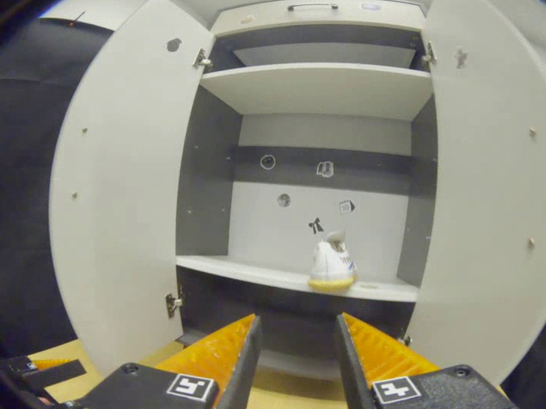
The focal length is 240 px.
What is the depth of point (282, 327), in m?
0.560
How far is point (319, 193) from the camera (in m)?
0.702
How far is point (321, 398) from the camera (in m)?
0.414
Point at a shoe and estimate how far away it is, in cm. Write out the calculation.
Pixel: (336, 271)
Endpoints: (313, 260), (352, 260)
Size in the image = 352 - 313 = 39 px
True size ~ 6.2 cm
Depth = focal length * true size / size in the image = 240 * 6.2 / 39 = 38.2 cm
